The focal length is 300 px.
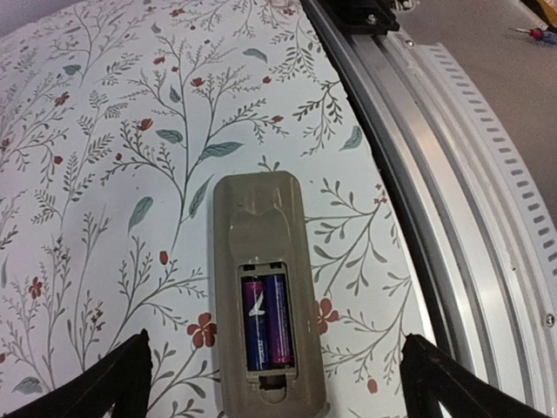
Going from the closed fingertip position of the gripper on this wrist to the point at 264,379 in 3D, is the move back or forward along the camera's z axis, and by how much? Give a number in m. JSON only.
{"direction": "forward", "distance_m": 0.024}

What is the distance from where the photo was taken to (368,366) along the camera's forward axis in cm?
13.7

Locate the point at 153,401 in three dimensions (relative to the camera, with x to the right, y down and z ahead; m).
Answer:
(-0.066, 0.106, 0.126)

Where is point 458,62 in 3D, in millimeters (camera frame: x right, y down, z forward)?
(193, -151, 249)

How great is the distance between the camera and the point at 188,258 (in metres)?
0.162

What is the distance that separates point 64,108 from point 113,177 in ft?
0.370

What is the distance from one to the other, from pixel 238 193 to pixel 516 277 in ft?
0.638

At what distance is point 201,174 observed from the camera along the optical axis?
0.186m

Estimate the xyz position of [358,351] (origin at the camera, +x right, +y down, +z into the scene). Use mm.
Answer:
(44, 78, 141)

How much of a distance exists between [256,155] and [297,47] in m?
0.129

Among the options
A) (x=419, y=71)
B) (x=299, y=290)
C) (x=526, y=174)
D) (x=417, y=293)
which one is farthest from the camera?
(x=419, y=71)

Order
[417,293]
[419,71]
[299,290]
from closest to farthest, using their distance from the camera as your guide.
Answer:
[299,290], [417,293], [419,71]

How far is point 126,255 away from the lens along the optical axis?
16.1 centimetres

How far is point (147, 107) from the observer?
21.3 cm

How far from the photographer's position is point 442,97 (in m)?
0.222

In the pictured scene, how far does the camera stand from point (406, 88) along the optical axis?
0.227 m

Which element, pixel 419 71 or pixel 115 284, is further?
pixel 419 71

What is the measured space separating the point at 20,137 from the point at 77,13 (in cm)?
24.8

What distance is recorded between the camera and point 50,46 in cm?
27.2

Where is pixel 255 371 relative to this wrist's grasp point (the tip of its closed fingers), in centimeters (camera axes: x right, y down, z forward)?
(-1.0, 2.3, 2.5)

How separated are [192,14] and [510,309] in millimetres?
400

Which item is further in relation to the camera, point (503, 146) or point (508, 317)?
point (503, 146)

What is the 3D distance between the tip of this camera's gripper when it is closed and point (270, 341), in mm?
33

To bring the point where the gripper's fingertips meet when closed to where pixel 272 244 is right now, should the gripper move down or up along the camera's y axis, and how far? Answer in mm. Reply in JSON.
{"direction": "up", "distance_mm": 33}

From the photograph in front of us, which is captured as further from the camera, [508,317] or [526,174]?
[526,174]

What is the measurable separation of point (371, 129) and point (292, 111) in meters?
0.061

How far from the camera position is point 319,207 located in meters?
0.177
